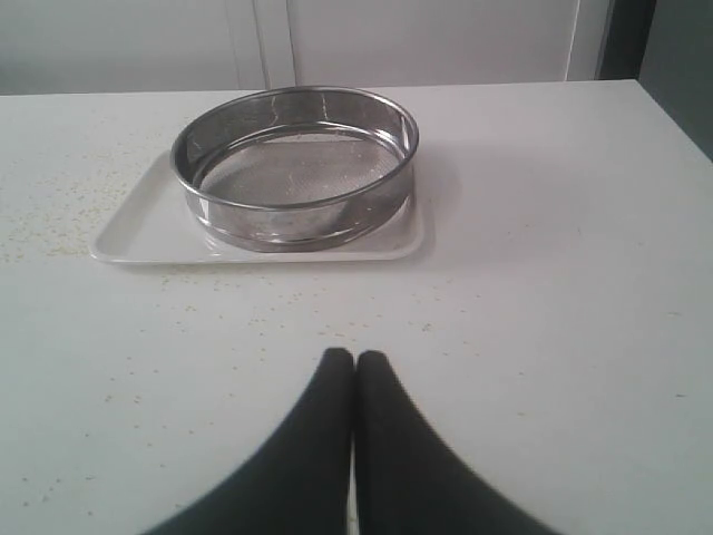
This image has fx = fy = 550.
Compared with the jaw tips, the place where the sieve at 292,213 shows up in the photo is higher.
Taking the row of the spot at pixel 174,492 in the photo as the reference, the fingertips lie above it.
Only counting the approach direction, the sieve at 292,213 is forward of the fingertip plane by 10 inches.
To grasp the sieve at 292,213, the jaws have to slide left.
